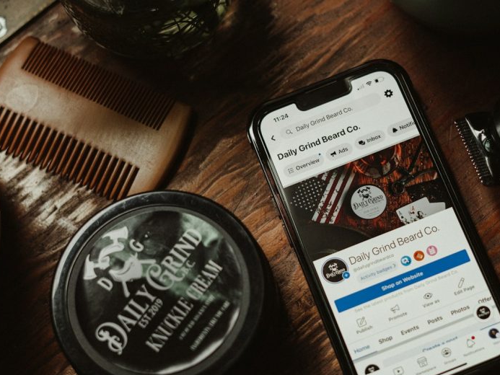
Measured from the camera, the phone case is 0.357 meters away.
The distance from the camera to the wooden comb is 0.364 meters.
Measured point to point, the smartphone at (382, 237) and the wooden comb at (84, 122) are 0.146 meters apart.
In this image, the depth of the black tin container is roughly 0.320 meters.
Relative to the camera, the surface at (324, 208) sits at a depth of 0.364 meters.
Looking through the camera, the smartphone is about 0.361 meters away.
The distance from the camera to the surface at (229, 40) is 0.383 meters.
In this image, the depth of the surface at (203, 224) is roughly 0.327 meters.
